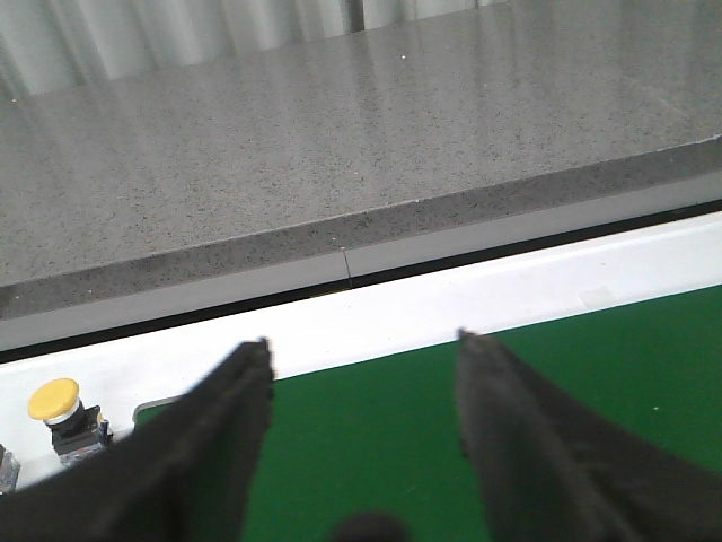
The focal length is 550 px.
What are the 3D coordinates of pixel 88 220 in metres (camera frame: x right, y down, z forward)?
(-0.301, -0.028, 0.613)

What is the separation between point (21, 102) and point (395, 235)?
2.763 ft

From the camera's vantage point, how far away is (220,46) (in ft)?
3.44

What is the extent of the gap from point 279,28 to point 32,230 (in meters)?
0.61

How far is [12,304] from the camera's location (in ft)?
1.80

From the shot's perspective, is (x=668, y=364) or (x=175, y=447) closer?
(x=175, y=447)

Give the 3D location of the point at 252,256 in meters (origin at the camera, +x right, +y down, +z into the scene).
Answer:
(-0.110, 0.011, 0.554)

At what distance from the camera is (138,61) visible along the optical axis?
3.443 feet

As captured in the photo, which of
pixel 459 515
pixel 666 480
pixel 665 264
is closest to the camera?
pixel 666 480

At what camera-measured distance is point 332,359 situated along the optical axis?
52.0 centimetres

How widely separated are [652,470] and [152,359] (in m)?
0.56

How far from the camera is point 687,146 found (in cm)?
54.4

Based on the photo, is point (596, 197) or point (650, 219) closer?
point (596, 197)

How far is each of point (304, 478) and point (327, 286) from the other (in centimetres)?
27.3

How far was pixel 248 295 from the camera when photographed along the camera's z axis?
593 millimetres

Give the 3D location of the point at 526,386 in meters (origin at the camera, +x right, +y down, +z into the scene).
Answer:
(0.027, 0.023, 0.091)

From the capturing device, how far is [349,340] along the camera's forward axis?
1.762ft

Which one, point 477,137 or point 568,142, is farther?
point 477,137

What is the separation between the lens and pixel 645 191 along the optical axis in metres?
0.58

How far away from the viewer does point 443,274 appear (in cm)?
59.3

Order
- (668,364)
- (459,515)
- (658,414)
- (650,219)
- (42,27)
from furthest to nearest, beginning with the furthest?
1. (42,27)
2. (650,219)
3. (668,364)
4. (658,414)
5. (459,515)

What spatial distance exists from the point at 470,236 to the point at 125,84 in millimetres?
750

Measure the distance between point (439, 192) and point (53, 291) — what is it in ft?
1.28
